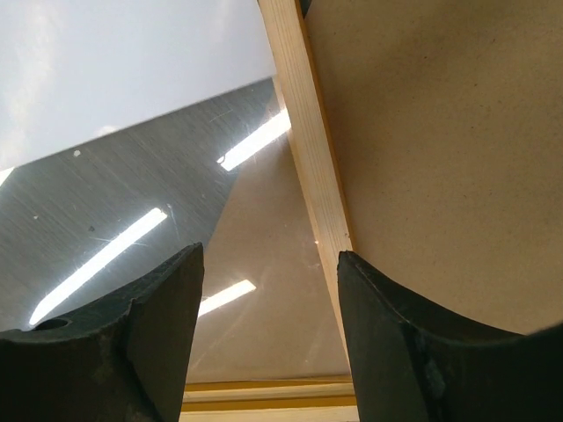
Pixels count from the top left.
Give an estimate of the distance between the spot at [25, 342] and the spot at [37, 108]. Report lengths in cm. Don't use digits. Twenty-two centimetres
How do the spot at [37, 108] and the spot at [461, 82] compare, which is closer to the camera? The spot at [461, 82]
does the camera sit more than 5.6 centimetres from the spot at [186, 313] Yes
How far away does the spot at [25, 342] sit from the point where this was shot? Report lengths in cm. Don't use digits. Four centimetres
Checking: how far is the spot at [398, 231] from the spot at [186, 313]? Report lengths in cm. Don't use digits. Thirteen centimetres
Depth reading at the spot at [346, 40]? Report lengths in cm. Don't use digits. Eighteen centimetres
